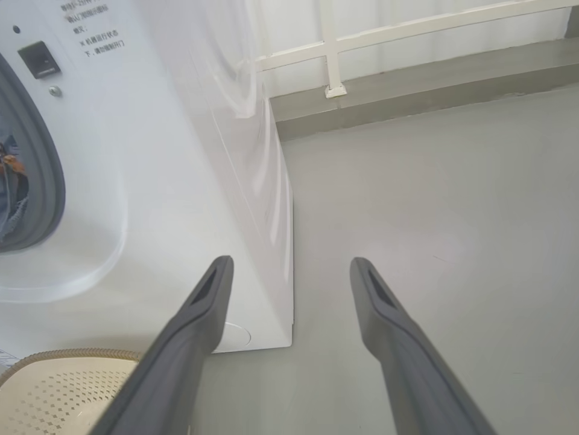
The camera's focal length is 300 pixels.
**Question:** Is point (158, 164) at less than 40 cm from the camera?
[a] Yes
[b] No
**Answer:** a

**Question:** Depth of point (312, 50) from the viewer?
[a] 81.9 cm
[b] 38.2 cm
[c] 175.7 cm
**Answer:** a

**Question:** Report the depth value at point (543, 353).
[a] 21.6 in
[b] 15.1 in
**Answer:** b

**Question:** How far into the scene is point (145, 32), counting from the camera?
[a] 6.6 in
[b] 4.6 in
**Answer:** a

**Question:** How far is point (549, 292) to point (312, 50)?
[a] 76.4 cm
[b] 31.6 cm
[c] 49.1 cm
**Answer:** a

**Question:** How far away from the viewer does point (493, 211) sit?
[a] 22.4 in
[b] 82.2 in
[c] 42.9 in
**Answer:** a

